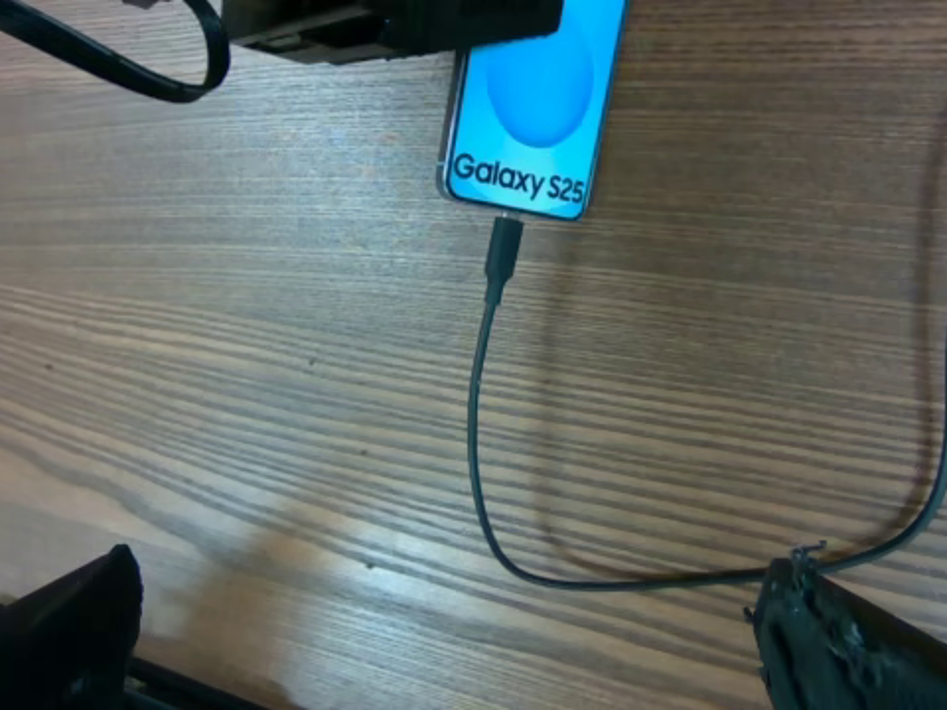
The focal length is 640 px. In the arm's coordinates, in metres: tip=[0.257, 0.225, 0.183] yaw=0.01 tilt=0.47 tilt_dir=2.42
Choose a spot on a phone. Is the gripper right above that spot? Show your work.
Phone: pixel (531, 85)
Spot straight below the gripper: (611, 382)
Gap right in the image ≈ -0.029 m
Gap up in the image ≈ 0.116 m
Image right, in the arm's axes = (cos(yaw), sin(yaw)) = (cos(0.01), sin(0.01)) = (1.000, 0.010)
Image up, in the arm's axes = (-sin(yaw), cos(yaw)) = (-0.010, 1.000)
Move = gap right · image right + gap up · image up = -0.029 · (1.000, 0.010) + 0.116 · (-0.010, 1.000) = (-0.030, 0.116) m
New position = tip + move = (0.257, 0.225) + (-0.030, 0.116) = (0.227, 0.341) m
Length of the move = √((-0.030)² + 0.116²) = 0.120 m
Lined up (within 0.02 m)? 0.120 ≥ 0.02, so no
